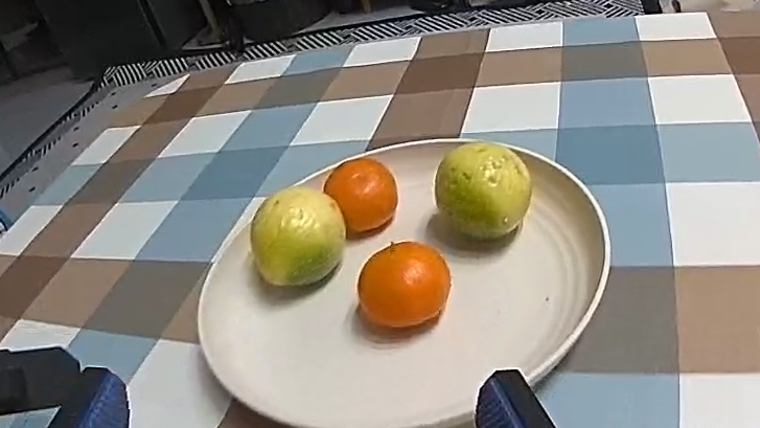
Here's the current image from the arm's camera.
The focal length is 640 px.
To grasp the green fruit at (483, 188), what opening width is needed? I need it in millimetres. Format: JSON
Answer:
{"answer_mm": 46}
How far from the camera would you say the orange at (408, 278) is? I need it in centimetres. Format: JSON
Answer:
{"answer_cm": 27}
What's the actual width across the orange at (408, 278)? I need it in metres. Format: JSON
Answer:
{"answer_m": 0.04}
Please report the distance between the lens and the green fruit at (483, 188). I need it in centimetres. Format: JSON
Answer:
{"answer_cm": 29}
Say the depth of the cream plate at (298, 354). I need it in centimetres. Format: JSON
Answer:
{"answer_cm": 30}
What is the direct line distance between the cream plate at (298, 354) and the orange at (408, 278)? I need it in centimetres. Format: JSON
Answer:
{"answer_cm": 7}
